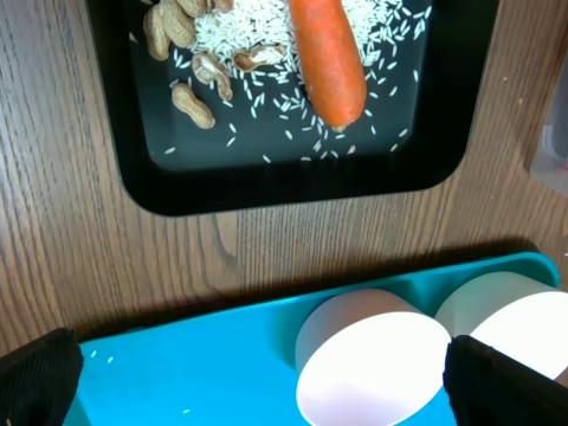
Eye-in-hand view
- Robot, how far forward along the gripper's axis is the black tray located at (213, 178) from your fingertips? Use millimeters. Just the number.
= 144
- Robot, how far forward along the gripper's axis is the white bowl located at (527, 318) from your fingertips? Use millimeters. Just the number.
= 149
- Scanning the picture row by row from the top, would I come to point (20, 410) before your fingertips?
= no
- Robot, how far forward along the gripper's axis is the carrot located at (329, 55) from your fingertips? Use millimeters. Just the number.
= 131
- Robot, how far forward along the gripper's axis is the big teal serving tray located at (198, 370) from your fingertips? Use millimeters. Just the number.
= 145
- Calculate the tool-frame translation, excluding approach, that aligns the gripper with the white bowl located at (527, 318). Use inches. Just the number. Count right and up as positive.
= (7.7, -4.8)
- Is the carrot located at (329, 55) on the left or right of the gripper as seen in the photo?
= right
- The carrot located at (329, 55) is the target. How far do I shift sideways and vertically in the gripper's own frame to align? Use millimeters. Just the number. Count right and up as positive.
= (32, 60)
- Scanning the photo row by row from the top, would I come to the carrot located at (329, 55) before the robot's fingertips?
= yes
